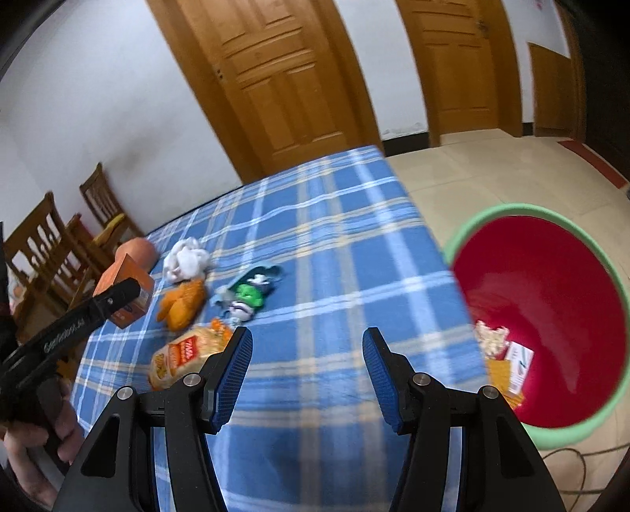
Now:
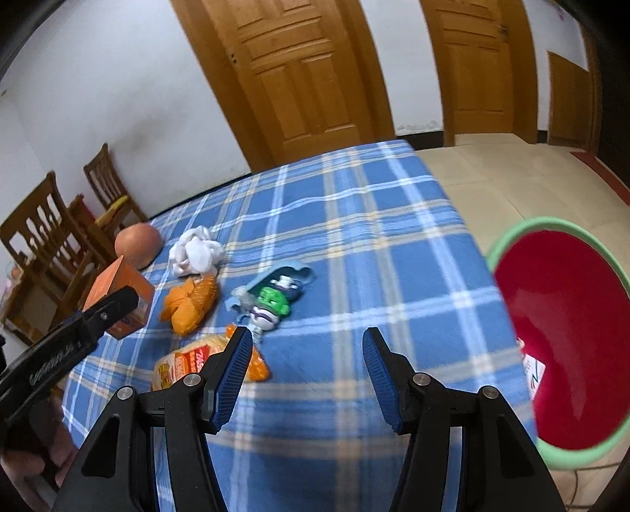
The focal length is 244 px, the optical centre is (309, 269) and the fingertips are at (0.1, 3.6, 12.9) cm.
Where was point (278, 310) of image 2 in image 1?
[252, 302]
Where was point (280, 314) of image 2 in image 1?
[254, 306]
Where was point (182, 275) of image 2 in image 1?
[176, 281]
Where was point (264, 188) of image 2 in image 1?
[246, 200]
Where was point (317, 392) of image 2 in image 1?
[283, 370]
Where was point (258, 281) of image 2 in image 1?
[237, 280]
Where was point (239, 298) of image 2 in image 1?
[221, 295]
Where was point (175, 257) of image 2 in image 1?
[168, 265]
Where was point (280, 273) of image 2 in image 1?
[255, 273]
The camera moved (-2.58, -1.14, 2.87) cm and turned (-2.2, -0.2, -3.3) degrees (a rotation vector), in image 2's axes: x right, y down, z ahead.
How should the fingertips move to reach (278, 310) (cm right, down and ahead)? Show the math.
In image 1: (252, 302)
Lens distortion: too large to triangulate
Depth by eye ≈ 17.2 cm
Right of the camera = (x − centre x) × depth ÷ focal length = (278 − 309) × 17.2 ÷ 244 = -2.2 cm
Down from the camera = (y − centre y) × depth ÷ focal length = (310 − 269) × 17.2 ÷ 244 = 2.9 cm
Offset = (right, down, depth) − fingertips = (-2.2, 2.9, 17.2) − (0.1, 3.6, 12.9) = (-2.3, -0.7, 4.3) cm
If I closed now, would that point be between the fingertips? no
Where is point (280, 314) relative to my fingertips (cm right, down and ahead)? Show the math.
In image 1: (254, 306)
Lens distortion: small
Without the rotation = (254, 306) rotated by (2.2, 0.2, 3.3) degrees = (253, 293)
Parallax in x = 253 − 280 = -27 px
Pixels from centre = 253 − 309 = -56 px
Depth = (focal length × move right − pixels from centre × move ahead) ÷ parallax = (244 × (-2.58) − (-56) × 2.87) ÷ (-27) = (-629.52 − (-160.72)) ÷ (-27) = -468.8 ÷ (-27) = 17.4 cm
Right of the camera = (x − centre x) × depth ÷ focal length = (280 − 309) × 17.4 ÷ 244 = -2.1 cm
Down from the camera = (y − centre y) × depth ÷ focal length = (314 − 269) × 17.4 ÷ 244 = 3.2 cm
Offset = (right, down, depth) − fingertips = (-2.1, 3.2, 17.4) − (0.1, 3.6, 12.9) = (-2.2, -0.4, 4.5) cm
If I closed now, would that point be between the fingertips? no
